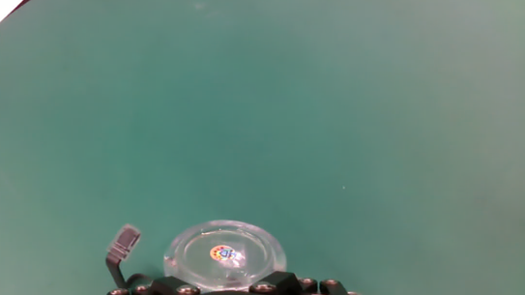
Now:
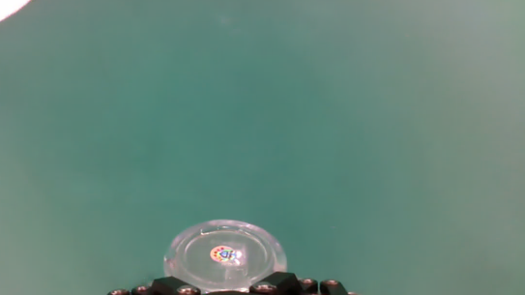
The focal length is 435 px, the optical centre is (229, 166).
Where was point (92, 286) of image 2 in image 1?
[89, 284]
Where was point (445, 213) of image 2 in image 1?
[472, 148]
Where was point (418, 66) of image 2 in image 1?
[406, 10]
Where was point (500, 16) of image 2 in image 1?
out of view
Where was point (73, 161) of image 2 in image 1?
[59, 156]
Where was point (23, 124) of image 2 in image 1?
[5, 129]
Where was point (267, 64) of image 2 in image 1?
[248, 34]
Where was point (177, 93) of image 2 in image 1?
[159, 75]
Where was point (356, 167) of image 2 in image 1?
[362, 117]
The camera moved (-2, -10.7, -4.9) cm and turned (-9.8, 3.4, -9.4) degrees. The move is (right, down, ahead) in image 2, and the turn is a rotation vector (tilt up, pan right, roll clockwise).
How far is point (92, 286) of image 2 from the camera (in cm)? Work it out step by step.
In image 1: (89, 284)
Lens distortion: small
Without the rotation = (89, 284) rotated by (9.8, -3.4, 9.4) degrees = (53, 183)
Parallax in y = 183 - 286 = -103 px
Pixels from centre = 183 - 166 = 17 px
Depth = (focal length × move down - pixels from centre × move ahead) / parallax = (435 × (-10.7) - 17 × (-4.9)) / (-103) = (-4654.5 - (-83.3)) / (-103) = -4571.2 / (-103) = 44.4 cm
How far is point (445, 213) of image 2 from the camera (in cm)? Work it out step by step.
In image 1: (472, 148)
Lens distortion: small
Without the rotation = (472, 148) rotated by (9.8, -3.4, 9.4) degrees = (448, 112)
Parallax in y = 112 - 213 = -101 px
Pixels from centre = 112 - 166 = -54 px
Depth = (focal length × move down - pixels from centre × move ahead) / parallax = (435 × (-10.7) - (-54) × (-4.9)) / (-101) = (-4654.5 - 264.6) / (-101) = -4919.1 / (-101) = 48.7 cm
